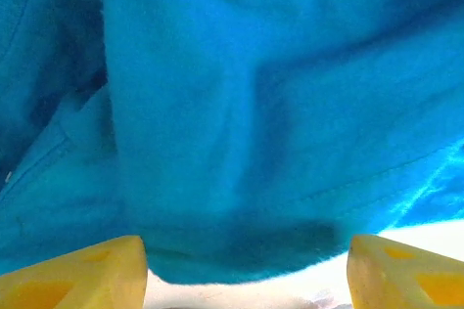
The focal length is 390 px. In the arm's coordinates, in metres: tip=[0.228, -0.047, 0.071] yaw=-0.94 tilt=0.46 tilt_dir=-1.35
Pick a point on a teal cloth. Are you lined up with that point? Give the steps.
Teal cloth: pixel (243, 72)
Going straight down, the gripper lands at: (209, 184)
Offset right in the image: about 0.014 m
Offset up in the image: about 0.031 m
Image right, in the arm's axes = (cos(yaw), sin(yaw)) = (cos(-0.94), sin(-0.94)) = (0.590, -0.808)
Image up, in the arm's axes = (-sin(yaw), cos(yaw)) = (0.808, 0.590)
Move = offset right * image right + offset up * image up = 0.014 * (0.590, -0.808) + 0.031 * (0.808, 0.590) = (0.033, 0.007) m
Goal = tip + move = (0.228, -0.047) + (0.033, 0.007) = (0.261, -0.040) m
Length of the move = sqrt(0.033^2 + 0.007^2) = 0.034 m
Lined up (within 0.02 m)? 0.034 >= 0.02, so no
